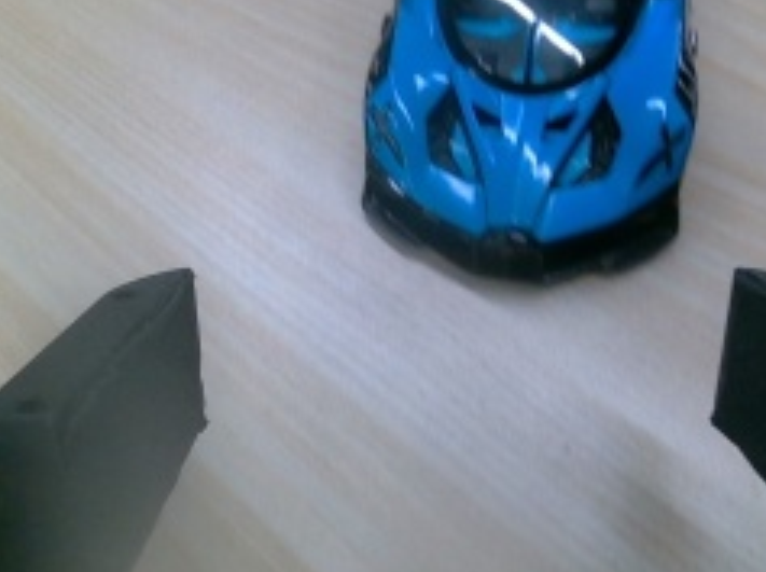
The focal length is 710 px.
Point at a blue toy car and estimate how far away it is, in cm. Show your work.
Pixel: (531, 79)
Edges: (370, 77), (693, 77)
Apparent span = 693 − 370 = 323 px
Real span ≈ 6.5 cm
Distance from the camera = focal length × real span ÷ apparent span = 710 × 6.5 ÷ 323 = 14.3 cm
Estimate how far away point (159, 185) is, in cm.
17.0
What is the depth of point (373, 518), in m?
0.129
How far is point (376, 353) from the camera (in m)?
0.144
